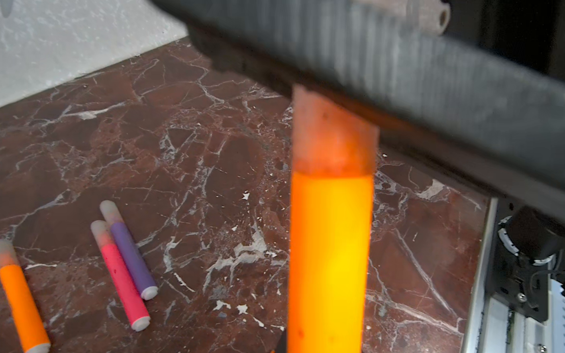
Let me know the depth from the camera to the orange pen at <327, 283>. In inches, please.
around 1.9 in
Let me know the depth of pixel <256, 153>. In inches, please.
around 17.3 in
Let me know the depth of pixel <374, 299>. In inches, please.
around 11.5 in
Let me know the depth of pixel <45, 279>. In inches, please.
around 12.1 in
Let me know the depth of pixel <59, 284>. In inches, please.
around 12.0 in
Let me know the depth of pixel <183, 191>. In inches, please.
around 15.2 in
